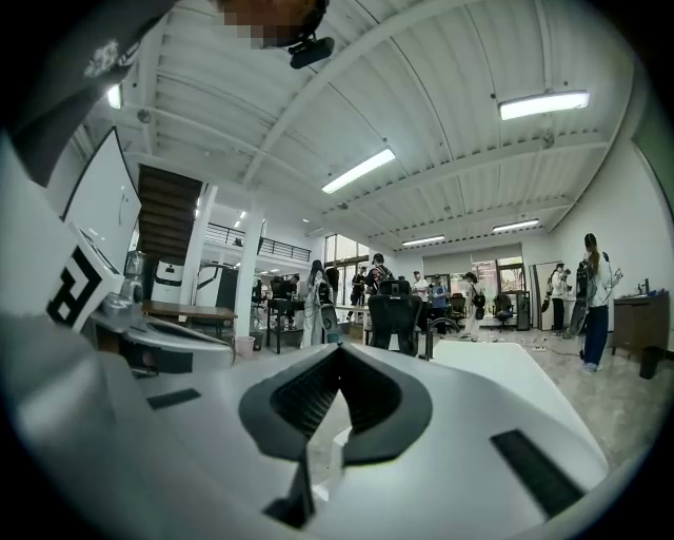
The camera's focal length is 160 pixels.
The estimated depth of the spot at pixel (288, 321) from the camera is 273.1 centimetres.
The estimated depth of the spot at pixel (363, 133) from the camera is 165.5 centimetres.
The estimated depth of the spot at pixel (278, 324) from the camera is 234.3 centimetres.
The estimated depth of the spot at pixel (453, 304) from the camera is 435.2 centimetres.
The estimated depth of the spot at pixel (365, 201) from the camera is 293.2 centimetres.
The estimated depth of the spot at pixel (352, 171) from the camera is 195.1 centimetres.
